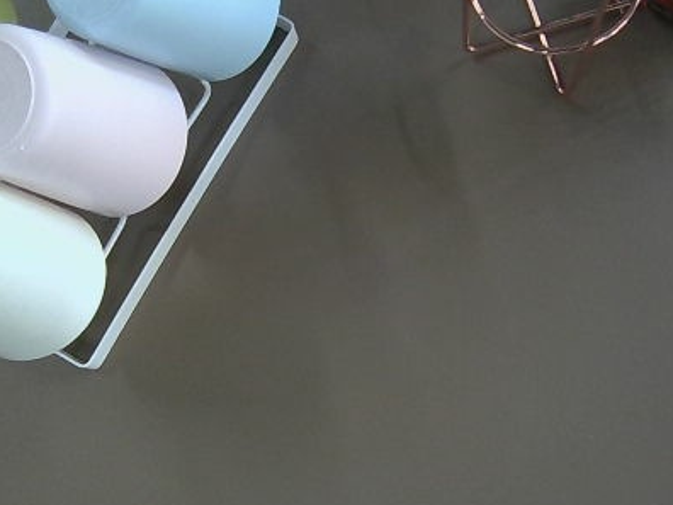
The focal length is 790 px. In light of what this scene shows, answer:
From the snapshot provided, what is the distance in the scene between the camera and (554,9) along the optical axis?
17.28 inches

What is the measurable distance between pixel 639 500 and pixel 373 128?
0.770 ft

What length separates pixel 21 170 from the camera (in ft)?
0.981

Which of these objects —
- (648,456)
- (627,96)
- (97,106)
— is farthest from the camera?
(627,96)

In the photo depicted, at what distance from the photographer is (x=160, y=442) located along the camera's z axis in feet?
1.344

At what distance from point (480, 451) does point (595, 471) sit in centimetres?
5.7

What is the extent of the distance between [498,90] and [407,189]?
0.073 m

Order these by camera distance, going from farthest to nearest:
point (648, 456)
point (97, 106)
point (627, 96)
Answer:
point (627, 96) → point (648, 456) → point (97, 106)

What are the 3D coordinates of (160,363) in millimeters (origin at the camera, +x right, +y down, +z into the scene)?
(-94, 59, 420)

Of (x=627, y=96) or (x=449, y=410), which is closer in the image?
(x=449, y=410)

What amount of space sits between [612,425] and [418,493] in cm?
10.2

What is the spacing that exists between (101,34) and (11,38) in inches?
1.33

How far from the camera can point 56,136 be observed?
298mm

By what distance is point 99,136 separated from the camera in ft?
1.020

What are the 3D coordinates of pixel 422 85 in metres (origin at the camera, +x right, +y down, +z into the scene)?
(0.047, -0.090, 0.438)

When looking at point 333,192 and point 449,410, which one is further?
point 333,192

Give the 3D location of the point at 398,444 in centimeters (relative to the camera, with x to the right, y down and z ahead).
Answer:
(3.1, 9.7, 39.4)

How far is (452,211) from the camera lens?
41.9 centimetres

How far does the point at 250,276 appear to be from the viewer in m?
0.425

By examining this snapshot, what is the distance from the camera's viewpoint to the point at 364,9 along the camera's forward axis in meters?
0.453

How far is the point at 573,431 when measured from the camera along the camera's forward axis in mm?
385

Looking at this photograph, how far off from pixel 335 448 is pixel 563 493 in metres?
0.115

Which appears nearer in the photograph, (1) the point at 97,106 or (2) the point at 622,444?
(1) the point at 97,106
